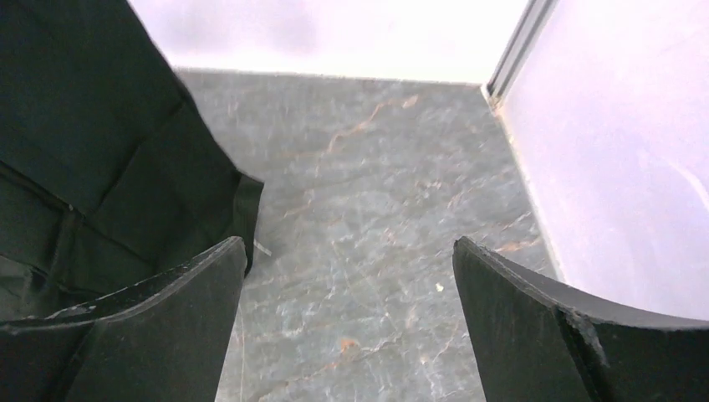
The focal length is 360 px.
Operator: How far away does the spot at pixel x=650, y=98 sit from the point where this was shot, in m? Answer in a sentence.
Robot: The depth of the spot at pixel x=650, y=98 is 0.364 meters.
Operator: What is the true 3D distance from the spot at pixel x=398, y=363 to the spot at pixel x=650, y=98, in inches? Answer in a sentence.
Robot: Measured point to point, the spot at pixel x=398, y=363 and the spot at pixel x=650, y=98 are 14.7 inches apart.
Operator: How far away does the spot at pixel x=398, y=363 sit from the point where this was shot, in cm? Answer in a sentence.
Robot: The spot at pixel x=398, y=363 is at a depth of 37.1 centimeters.
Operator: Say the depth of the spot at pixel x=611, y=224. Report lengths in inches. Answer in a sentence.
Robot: The camera sees the spot at pixel x=611, y=224 at a depth of 15.9 inches.
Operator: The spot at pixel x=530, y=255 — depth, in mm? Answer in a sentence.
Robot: The z-distance from the camera to the spot at pixel x=530, y=255 is 456 millimeters.
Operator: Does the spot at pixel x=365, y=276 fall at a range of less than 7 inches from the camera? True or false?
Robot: False.
